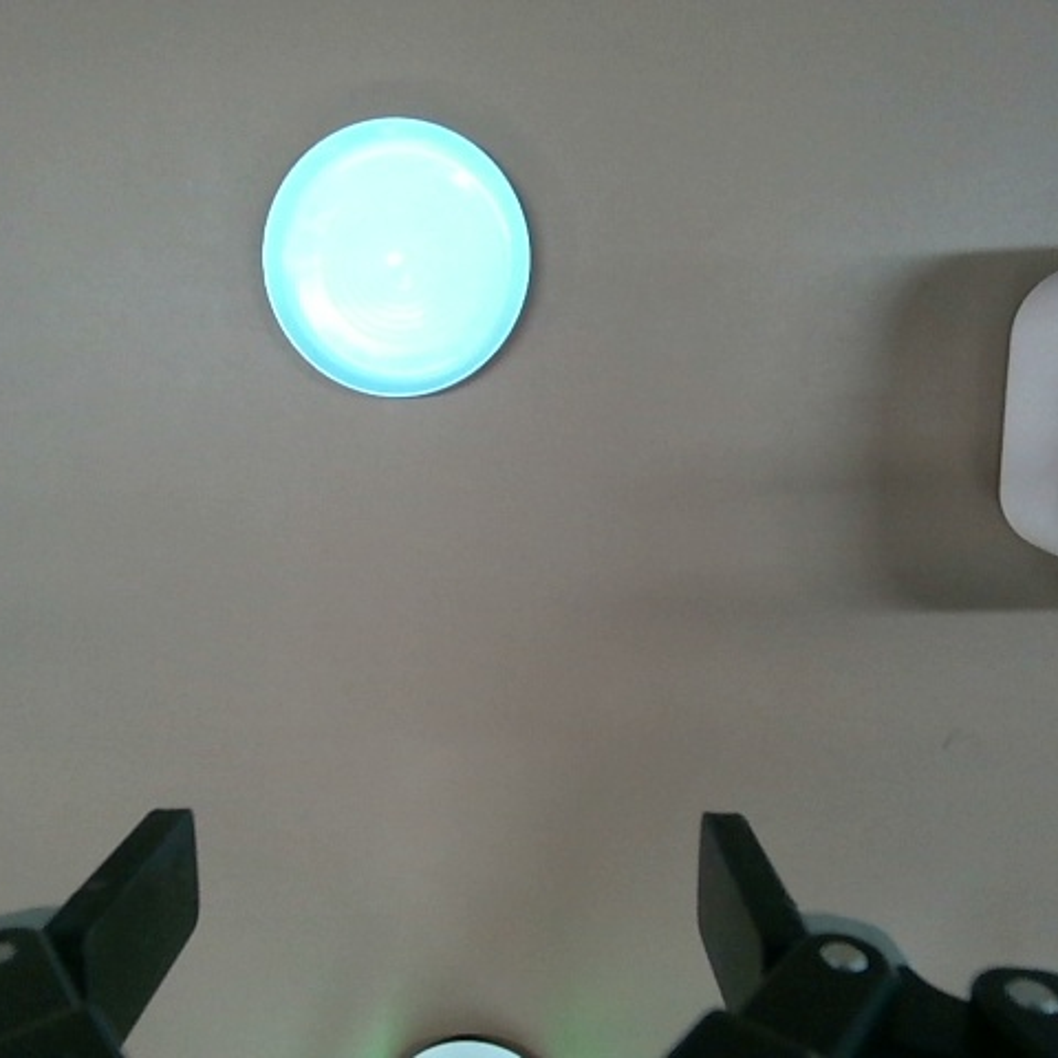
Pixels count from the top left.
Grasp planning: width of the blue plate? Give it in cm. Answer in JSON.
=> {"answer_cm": 18.5}
